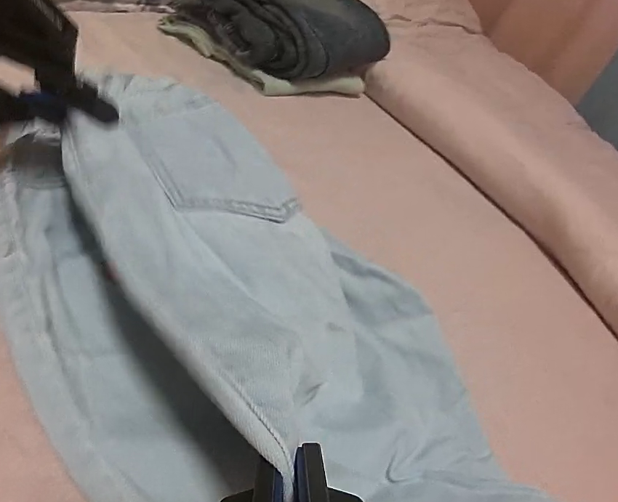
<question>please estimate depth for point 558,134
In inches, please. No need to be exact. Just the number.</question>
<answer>30</answer>
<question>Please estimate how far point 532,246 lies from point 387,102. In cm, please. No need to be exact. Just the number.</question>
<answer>25</answer>
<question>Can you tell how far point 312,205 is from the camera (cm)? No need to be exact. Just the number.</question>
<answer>33</answer>
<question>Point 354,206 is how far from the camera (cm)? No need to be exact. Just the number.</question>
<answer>35</answer>
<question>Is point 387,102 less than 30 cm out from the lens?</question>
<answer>no</answer>
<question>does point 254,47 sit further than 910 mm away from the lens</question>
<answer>no</answer>
